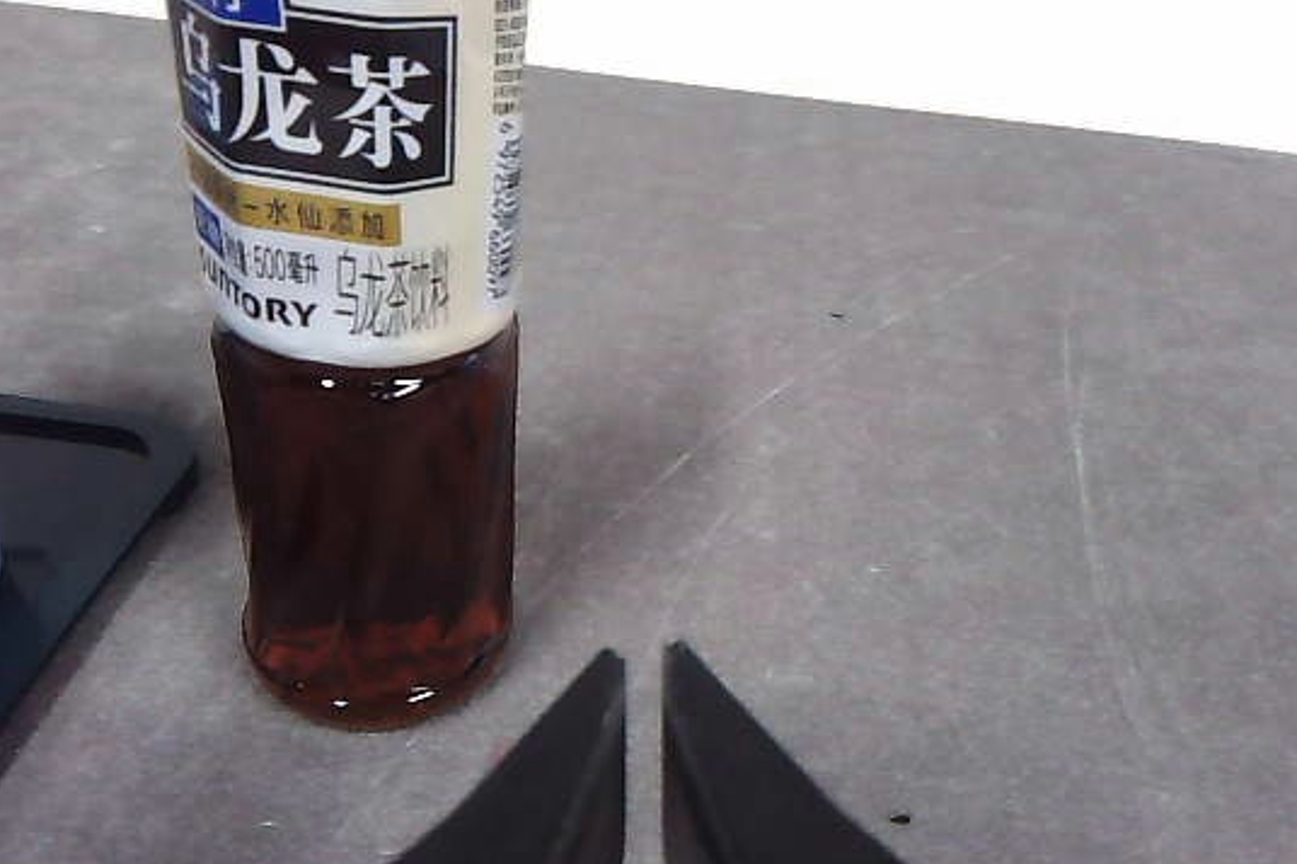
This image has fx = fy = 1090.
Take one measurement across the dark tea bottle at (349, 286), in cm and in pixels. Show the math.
Physical size ≈ 5.5 cm
Opposite edges: (209, 286), (514, 286)
Size in the image = 514 - 209 = 305 px
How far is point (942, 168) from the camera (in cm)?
59.9
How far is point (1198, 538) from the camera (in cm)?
34.4
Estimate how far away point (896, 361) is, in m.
0.418
